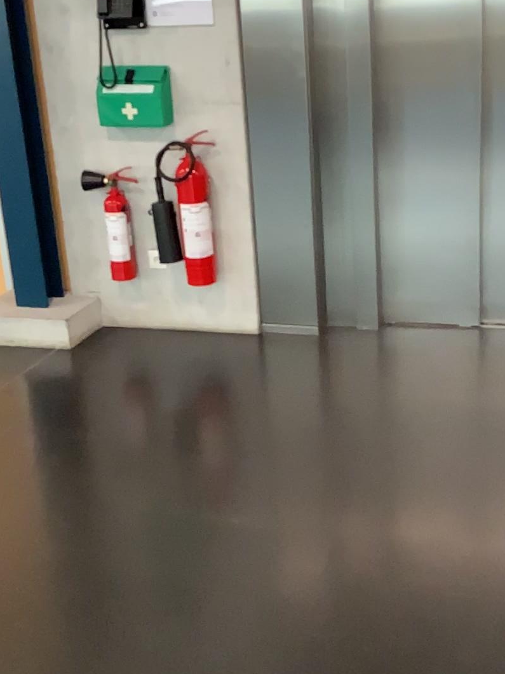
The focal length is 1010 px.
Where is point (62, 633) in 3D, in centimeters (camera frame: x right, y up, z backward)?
(-48, -75, -265)

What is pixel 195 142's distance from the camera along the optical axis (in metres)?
4.37

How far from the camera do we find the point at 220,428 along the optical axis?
12.2ft

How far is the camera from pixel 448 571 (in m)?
2.75

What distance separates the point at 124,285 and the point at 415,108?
1568 mm

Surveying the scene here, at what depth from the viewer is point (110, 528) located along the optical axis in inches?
122

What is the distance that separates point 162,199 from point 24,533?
188 cm

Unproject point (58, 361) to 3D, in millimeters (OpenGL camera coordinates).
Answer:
(-841, -104, -4476)

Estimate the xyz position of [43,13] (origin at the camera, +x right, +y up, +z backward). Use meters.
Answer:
(-0.91, 1.41, -4.40)

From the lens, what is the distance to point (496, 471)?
10.6ft

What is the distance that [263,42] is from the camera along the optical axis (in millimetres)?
4131

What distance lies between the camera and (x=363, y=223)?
14.5 feet

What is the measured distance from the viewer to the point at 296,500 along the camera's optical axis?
125 inches

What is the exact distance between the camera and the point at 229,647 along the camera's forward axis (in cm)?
254
